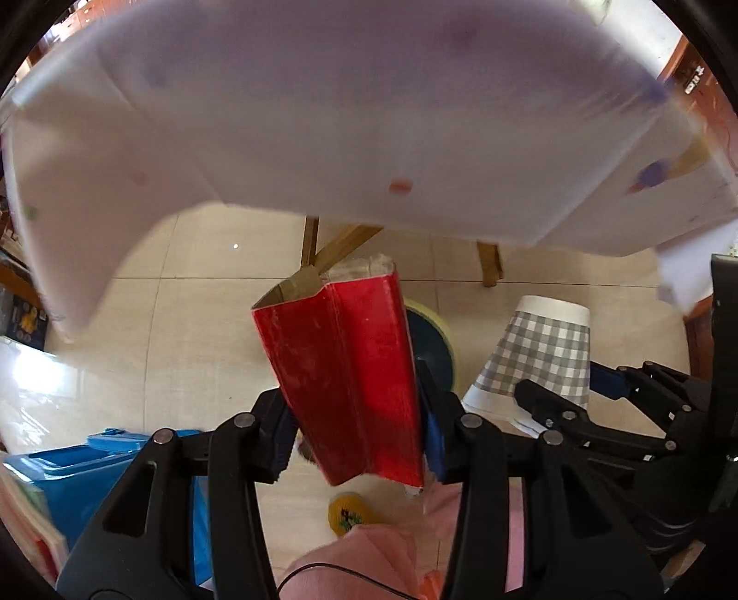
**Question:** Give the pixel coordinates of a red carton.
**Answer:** 344,379

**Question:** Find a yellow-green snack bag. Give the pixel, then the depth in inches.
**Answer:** I don't see any yellow-green snack bag in this image.

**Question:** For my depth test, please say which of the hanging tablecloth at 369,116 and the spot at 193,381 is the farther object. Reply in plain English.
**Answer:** The spot at 193,381, I'd say.

